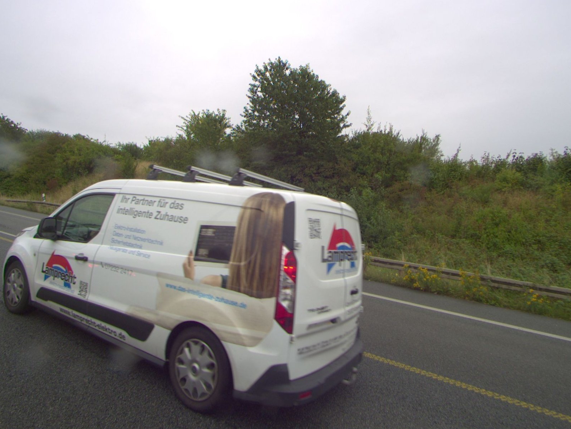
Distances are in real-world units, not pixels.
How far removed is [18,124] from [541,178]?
196 feet

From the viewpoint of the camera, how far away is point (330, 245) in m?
2.52

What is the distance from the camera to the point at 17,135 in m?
48.2

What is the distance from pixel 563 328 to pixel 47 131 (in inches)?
2312

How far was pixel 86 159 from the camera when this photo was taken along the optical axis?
36853 millimetres

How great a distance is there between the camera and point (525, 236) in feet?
48.3

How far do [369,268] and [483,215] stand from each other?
606 inches

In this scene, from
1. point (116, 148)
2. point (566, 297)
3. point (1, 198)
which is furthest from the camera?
point (116, 148)

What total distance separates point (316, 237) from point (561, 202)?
18.7 metres

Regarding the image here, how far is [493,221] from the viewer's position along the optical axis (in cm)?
1538

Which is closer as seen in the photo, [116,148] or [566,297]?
[566,297]

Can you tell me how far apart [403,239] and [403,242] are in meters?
0.19

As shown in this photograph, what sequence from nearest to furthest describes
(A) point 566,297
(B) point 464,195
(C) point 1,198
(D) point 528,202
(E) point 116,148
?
(A) point 566,297 → (D) point 528,202 → (B) point 464,195 → (C) point 1,198 → (E) point 116,148

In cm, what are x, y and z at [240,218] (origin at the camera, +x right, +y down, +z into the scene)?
(-35, 3, 275)

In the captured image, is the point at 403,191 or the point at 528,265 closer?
the point at 528,265

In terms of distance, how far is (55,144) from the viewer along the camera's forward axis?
38.4 metres

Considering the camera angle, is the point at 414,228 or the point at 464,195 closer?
the point at 414,228

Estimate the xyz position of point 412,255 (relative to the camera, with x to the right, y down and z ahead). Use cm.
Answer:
(529, 164, 1463)

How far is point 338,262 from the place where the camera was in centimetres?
256

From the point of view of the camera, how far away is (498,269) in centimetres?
1271

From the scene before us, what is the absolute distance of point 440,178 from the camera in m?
20.2

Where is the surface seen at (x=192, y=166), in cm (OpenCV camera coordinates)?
(-726, -355, 2752)

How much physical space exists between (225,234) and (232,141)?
84.4 ft
